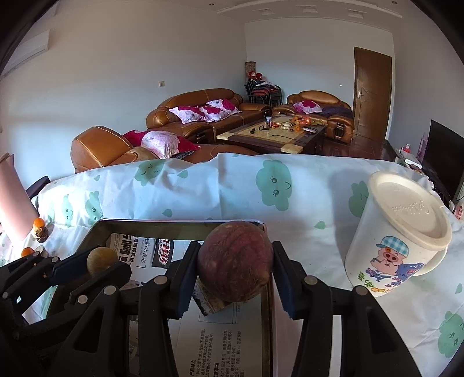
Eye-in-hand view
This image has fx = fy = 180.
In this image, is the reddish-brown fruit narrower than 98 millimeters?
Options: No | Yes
Yes
